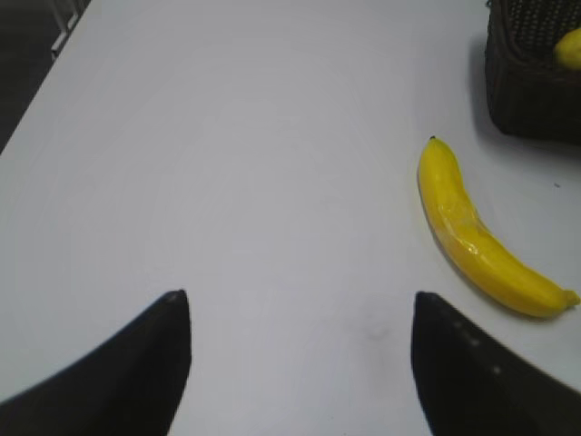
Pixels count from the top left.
(1) Please find the distance between the basket at (531, 91) and the gripper's fingertips. A rough figure will do. Tell me briefly.
Solution: I'd put it at 0.39 m.
